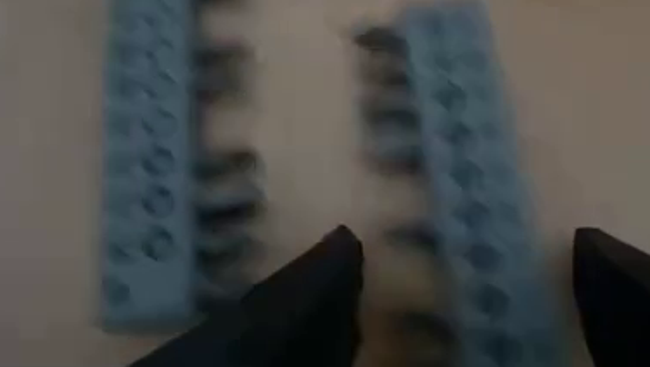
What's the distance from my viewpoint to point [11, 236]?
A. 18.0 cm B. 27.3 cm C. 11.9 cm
C
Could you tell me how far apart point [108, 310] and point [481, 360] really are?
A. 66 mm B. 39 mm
A
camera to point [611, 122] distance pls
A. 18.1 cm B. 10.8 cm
B
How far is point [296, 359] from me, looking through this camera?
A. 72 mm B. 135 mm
A
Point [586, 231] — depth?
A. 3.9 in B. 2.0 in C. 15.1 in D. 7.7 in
A
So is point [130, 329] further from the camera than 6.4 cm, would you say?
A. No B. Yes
B
